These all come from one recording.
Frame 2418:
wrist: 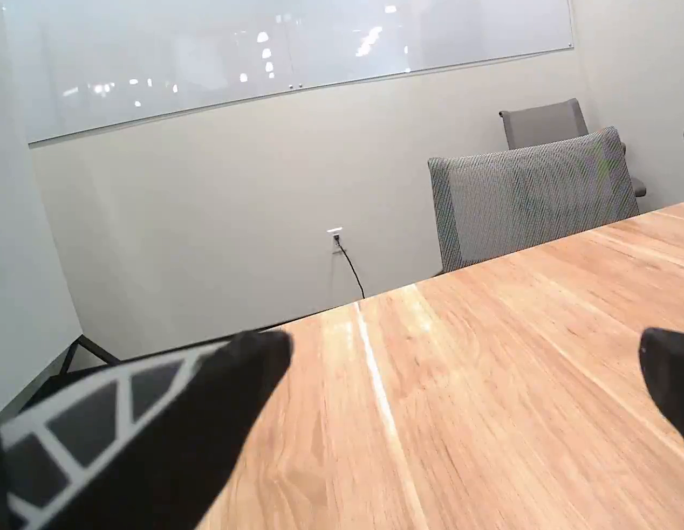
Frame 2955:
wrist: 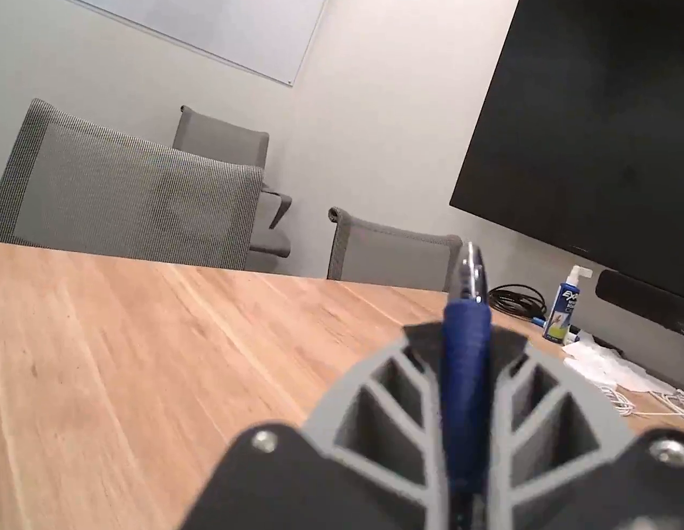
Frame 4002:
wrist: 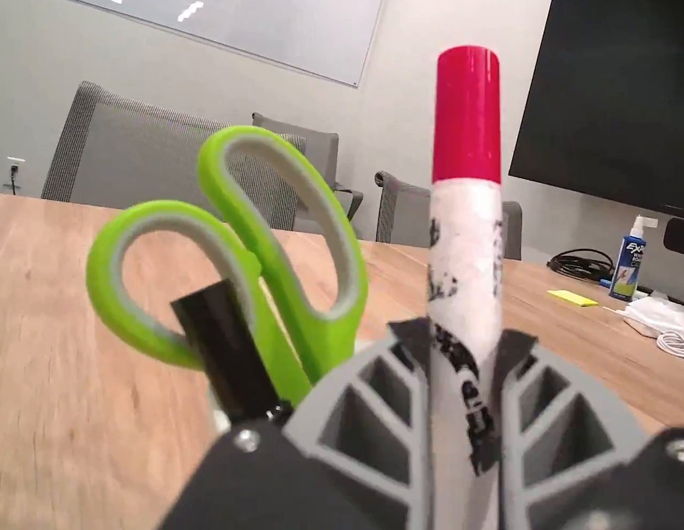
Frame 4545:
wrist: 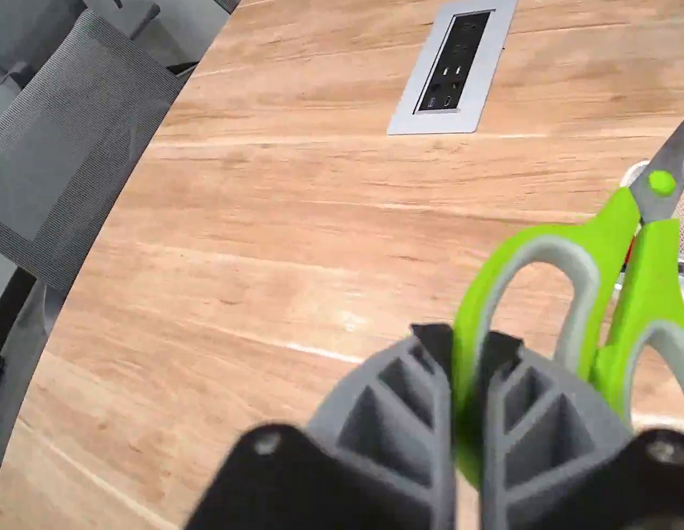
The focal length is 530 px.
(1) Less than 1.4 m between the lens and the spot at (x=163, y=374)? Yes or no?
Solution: Yes
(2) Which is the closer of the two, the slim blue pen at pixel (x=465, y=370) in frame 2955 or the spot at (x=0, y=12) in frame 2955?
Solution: The slim blue pen at pixel (x=465, y=370) in frame 2955
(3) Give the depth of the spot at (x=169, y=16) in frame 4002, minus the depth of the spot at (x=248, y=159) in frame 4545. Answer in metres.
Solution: 1.54 m
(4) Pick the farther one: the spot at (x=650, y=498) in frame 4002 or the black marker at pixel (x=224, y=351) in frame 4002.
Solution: The black marker at pixel (x=224, y=351) in frame 4002
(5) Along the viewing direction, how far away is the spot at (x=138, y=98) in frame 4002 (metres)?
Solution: About 2.36 m
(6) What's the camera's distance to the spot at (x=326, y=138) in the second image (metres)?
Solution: About 2.44 m
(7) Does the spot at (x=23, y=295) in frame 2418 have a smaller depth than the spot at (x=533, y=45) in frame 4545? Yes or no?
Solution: No
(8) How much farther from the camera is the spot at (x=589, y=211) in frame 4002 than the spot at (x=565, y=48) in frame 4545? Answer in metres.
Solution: 0.83 m
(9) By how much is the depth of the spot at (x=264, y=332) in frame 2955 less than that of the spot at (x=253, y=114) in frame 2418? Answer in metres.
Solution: 1.75 m
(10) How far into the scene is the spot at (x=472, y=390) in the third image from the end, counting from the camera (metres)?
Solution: About 0.10 m
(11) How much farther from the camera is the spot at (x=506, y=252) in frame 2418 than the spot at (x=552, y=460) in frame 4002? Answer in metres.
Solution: 1.04 m
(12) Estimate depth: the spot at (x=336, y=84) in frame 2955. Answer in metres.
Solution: About 2.44 m
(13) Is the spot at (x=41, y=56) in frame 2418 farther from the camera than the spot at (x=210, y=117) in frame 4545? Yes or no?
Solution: Yes
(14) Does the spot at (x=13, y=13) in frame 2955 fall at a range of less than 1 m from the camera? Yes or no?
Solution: No
